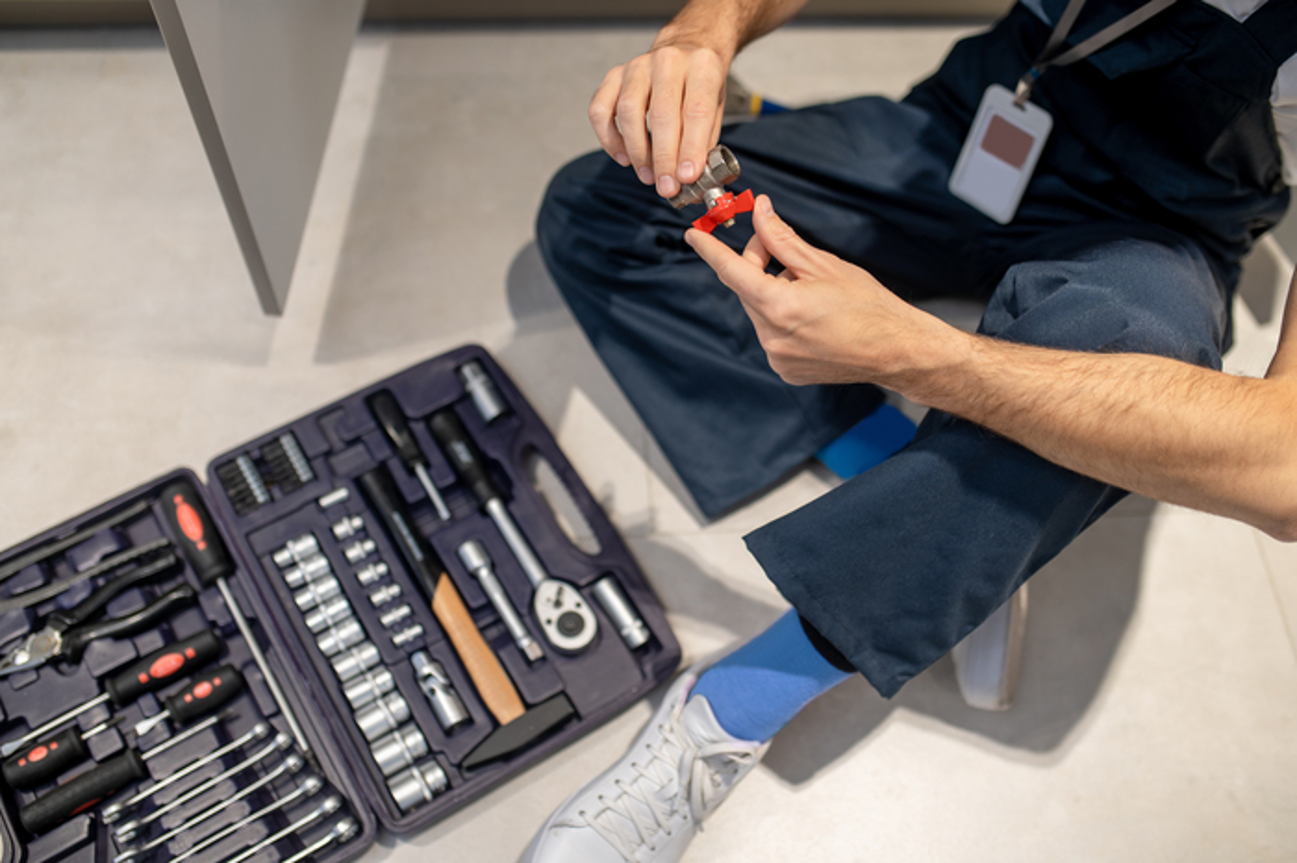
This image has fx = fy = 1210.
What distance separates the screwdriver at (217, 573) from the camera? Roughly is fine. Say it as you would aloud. eighty-seven centimetres
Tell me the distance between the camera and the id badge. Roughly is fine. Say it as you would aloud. eighty-five centimetres
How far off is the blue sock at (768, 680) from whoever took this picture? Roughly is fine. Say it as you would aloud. seventy-nine centimetres
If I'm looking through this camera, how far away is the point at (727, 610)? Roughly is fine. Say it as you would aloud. ninety-four centimetres
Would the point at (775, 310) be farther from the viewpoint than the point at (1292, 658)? no
